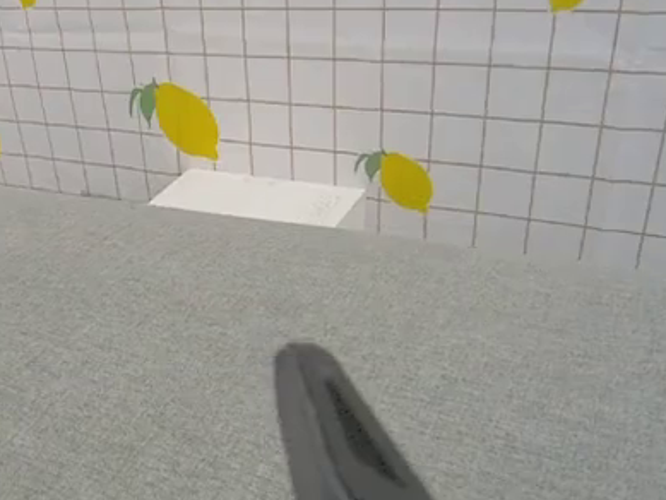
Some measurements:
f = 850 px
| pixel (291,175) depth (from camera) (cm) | 97.8 |
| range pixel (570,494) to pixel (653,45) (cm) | 61.5 |
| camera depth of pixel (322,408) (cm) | 9.9 |
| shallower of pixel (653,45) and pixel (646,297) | pixel (646,297) |
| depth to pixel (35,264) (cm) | 38.7 |
